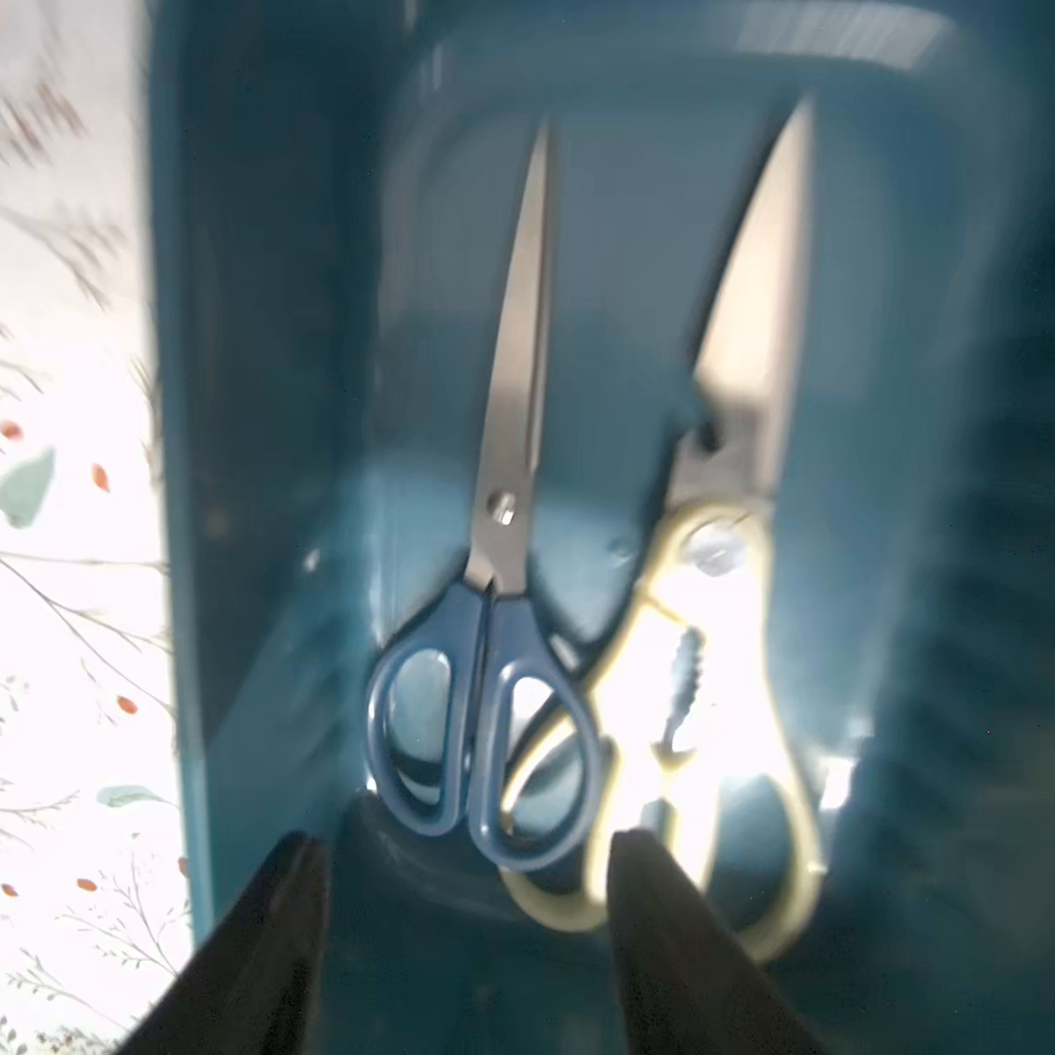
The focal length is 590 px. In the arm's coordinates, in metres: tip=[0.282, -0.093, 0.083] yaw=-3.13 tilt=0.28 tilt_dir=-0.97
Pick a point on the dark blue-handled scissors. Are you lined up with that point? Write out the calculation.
Dark blue-handled scissors: at (480, 628)
Where the gripper would land: (496, 677)
Error right in the picture ≈ -0.005 m
Error up in the picture ≈ 0.012 m
Picture right, in the arm's axes = (cos(yaw), sin(yaw)) = (cos(-3.13), sin(-3.13)) = (-1.000, -0.012)
Picture up, in the arm's axes = (-sin(yaw), cos(yaw)) = (0.012, -1.000)
Move = error right · picture right + error up · picture up = -0.005 · (-1.000, -0.012) + 0.012 · (0.012, -1.000) = (0.005, -0.012) m
Target = tip + move = (0.282, -0.093) + (0.005, -0.012) = (0.287, -0.105) m
Length of the move = √(0.005² + (-0.012)²) = 0.013 m
Lined up (within 0.02 m)? 0.013 < 0.02, so yes
